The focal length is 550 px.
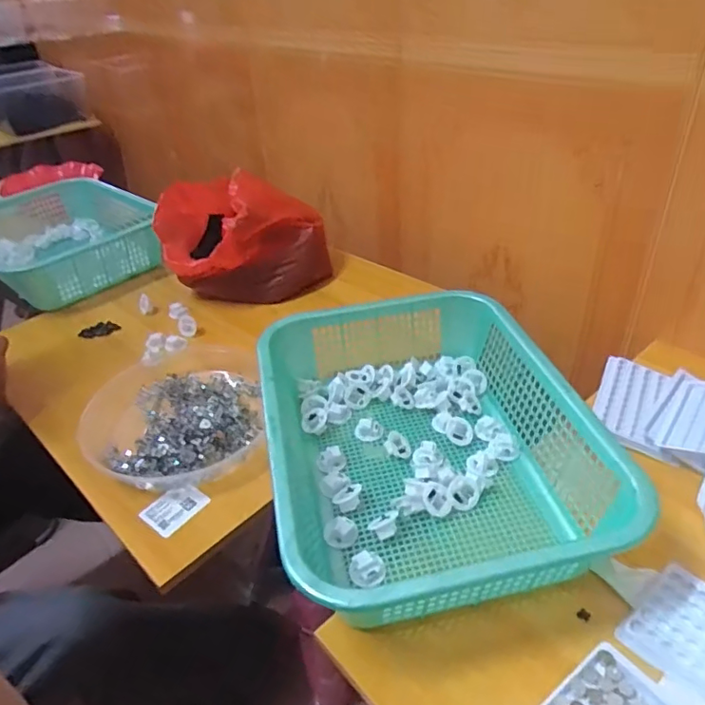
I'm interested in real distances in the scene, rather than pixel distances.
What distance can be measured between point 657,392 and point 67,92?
8.088 feet

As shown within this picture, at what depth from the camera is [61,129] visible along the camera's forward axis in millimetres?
2339

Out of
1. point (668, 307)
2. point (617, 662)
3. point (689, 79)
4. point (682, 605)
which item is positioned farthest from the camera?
point (668, 307)

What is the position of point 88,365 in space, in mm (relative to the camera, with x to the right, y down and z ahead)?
(-423, 21, 882)

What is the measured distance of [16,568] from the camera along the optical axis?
3.729ft

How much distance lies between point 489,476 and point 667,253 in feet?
1.271

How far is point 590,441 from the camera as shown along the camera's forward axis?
0.508m

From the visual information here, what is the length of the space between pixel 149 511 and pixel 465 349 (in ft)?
1.403

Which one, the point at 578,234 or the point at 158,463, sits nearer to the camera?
the point at 158,463

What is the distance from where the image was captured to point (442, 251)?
1029mm

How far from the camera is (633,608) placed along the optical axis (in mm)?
467

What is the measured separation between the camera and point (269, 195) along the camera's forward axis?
928mm

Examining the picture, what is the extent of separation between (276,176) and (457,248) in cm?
52.8

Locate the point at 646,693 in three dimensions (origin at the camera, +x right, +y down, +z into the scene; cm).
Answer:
(21.4, 24.8, 40.1)

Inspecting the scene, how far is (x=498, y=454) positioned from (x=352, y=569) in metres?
0.207

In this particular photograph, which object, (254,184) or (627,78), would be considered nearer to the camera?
(627,78)

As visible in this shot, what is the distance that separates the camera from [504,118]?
80.4 centimetres

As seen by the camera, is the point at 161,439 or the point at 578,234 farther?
the point at 578,234

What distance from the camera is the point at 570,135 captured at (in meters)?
0.730

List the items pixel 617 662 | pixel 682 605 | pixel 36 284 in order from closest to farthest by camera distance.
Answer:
1. pixel 617 662
2. pixel 682 605
3. pixel 36 284

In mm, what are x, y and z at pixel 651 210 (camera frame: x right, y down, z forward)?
(380, -180, 699)

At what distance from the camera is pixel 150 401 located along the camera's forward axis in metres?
0.723

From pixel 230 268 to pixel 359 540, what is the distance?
1.756 feet
